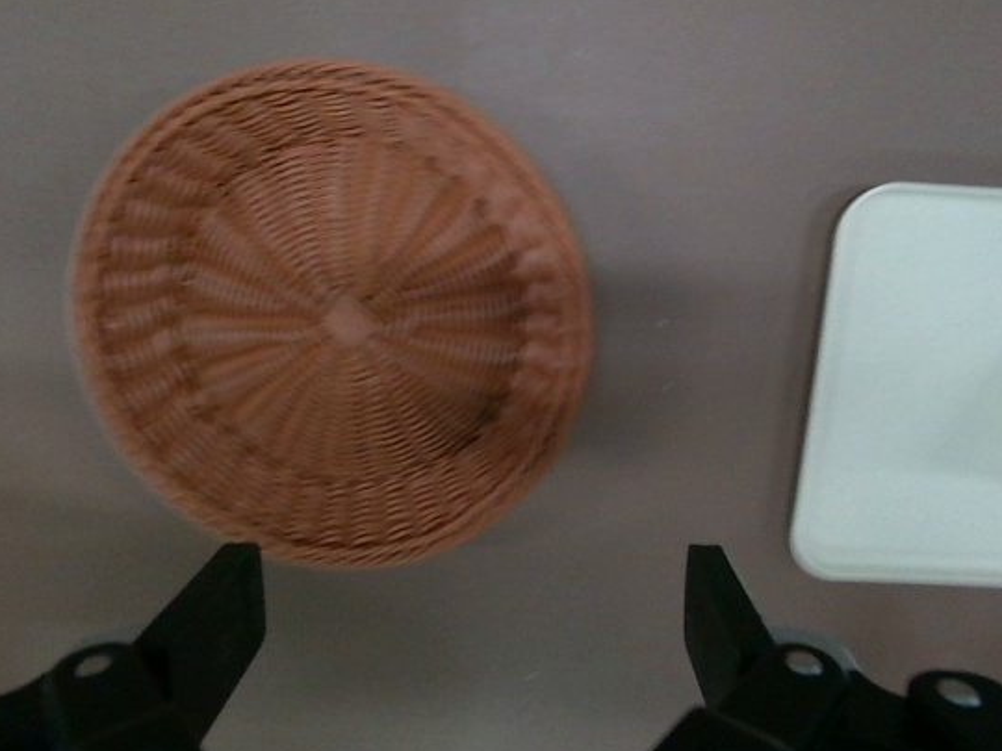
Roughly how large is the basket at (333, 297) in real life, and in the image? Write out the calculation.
True size ≈ 29.1 cm
Opposite edges: (73, 314), (589, 314)
Size in pixels = 589 - 73 = 516 px
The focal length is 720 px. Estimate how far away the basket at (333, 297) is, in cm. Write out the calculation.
Distance from the camera = focal length * true size / size in pixels = 720 * 29.1 / 516 = 40.6 cm
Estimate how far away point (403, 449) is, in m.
0.464
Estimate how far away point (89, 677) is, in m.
0.101
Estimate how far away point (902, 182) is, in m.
0.441
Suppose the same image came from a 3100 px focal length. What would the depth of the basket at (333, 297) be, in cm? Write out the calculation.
Distance from the camera = focal length * true size / size in pixels = 3100 * 29.1 / 516 = 174.8 cm
